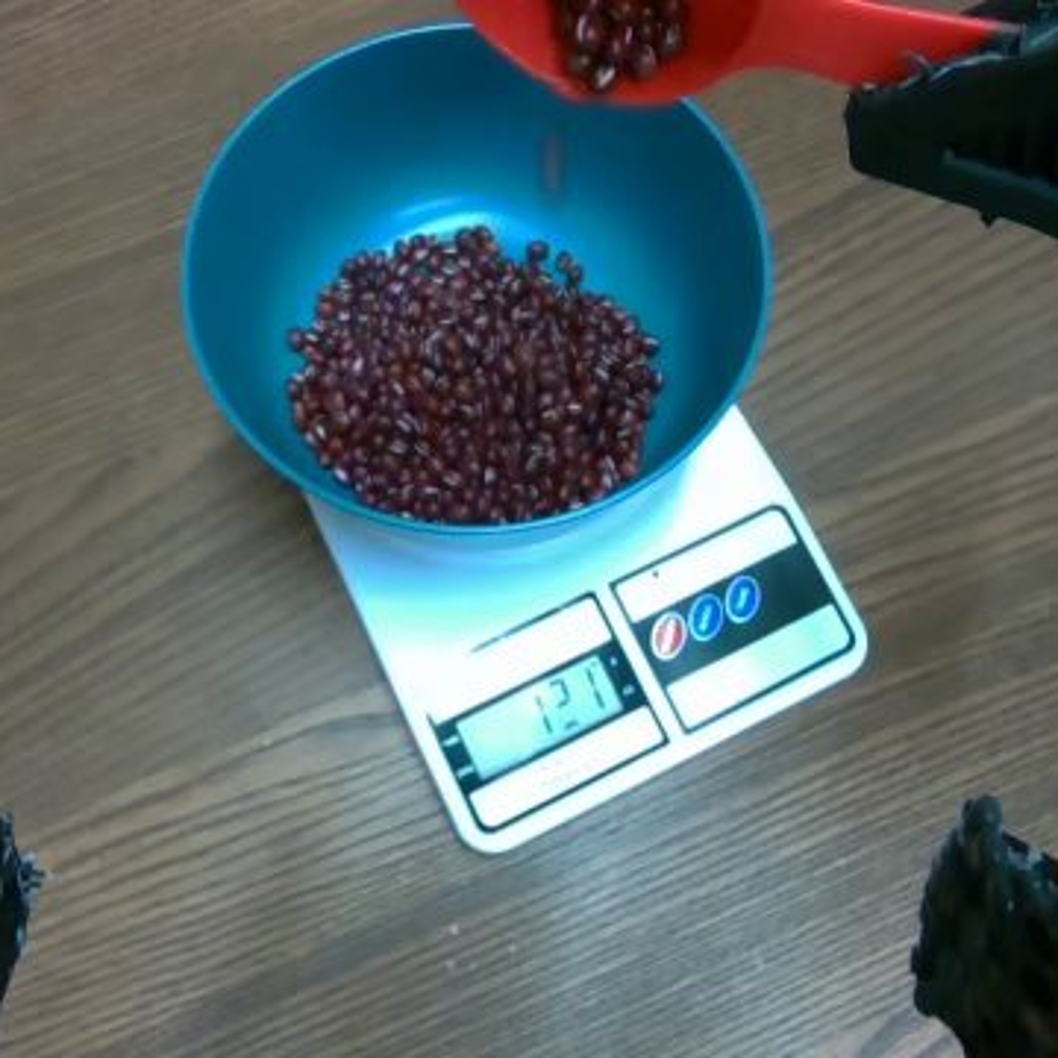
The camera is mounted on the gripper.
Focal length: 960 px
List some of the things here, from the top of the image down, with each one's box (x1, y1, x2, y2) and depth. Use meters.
- blue bowl: [182, 24, 773, 535], 0.325 m
- white digital kitchen scale: [312, 409, 867, 852], 0.317 m

